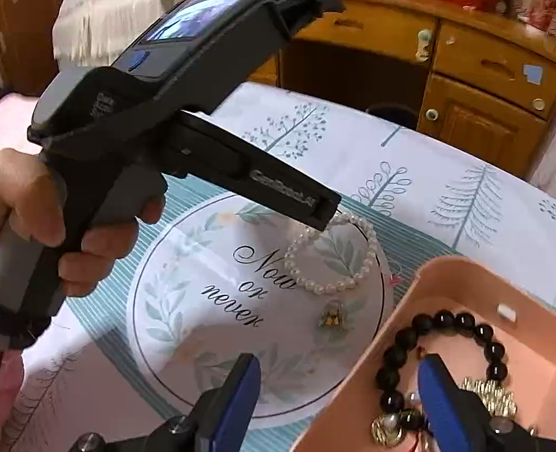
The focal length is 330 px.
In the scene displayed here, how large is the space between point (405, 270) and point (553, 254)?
0.519 ft

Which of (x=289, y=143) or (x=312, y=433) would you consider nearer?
(x=312, y=433)

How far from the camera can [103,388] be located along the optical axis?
0.201m

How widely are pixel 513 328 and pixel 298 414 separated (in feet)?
0.527

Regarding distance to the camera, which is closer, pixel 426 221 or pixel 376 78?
pixel 426 221

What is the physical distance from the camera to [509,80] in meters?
0.617

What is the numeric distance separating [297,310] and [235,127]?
254 millimetres

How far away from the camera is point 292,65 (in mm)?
1097

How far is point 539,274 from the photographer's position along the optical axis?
21.8cm

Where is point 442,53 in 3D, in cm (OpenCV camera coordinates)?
(39.3, -46.8, 69.6)

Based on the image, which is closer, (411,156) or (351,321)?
(351,321)

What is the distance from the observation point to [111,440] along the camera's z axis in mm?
175

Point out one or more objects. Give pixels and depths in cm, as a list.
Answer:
- pink plastic tray (543, 334): 16.1 cm

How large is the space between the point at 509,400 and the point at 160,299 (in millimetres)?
256

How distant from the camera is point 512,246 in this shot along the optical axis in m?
0.240

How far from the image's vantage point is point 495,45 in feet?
1.923

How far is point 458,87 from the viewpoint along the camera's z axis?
2.383 feet

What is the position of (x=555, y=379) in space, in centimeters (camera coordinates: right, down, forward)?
(19.0, 10.2, 14.9)
